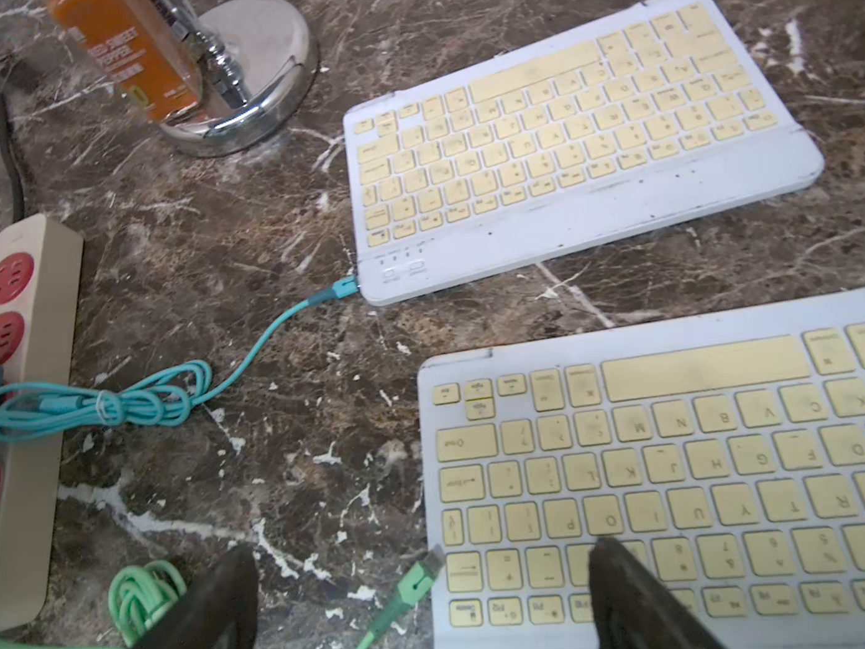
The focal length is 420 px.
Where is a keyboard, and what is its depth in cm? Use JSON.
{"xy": [613, 132], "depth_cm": 24.1}
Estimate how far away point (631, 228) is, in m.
0.217
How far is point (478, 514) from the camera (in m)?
0.190
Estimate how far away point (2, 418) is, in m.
0.226
